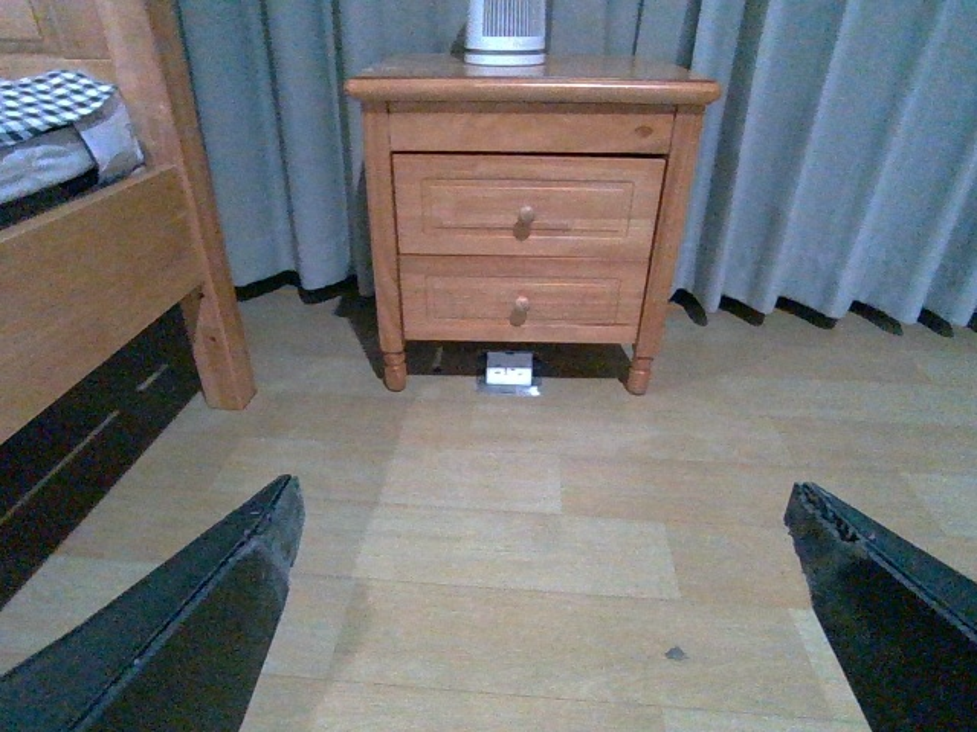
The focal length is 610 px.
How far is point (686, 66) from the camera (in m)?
0.91
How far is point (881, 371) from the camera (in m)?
1.11
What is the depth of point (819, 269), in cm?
111.4
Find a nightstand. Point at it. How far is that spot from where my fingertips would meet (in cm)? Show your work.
Where the fingertips would meet: at (541, 502), depth ≈ 10.2 cm
Nightstand: at (527, 189), depth ≈ 84.3 cm
Ahead = object depth − fingertip depth = 84.3 − 10.2 = 74.1 cm
Right of the fingertips ≈ 4.6 cm
Down from the fingertips ≈ -27.7 cm
Distance = √(ahead² + right² + down²) = √(74.1² + 4.6² + (-27.7)²) = 79.2 cm
